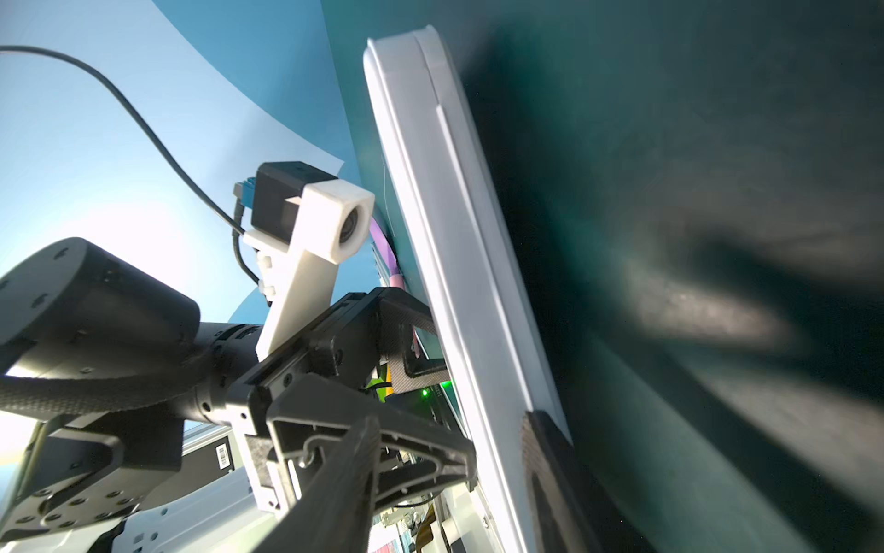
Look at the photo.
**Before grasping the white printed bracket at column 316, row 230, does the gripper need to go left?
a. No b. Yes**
b

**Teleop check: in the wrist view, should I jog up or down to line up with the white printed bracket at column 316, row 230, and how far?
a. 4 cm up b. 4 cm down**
a

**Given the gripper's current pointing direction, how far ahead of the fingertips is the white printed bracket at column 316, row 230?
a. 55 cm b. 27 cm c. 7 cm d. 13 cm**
c

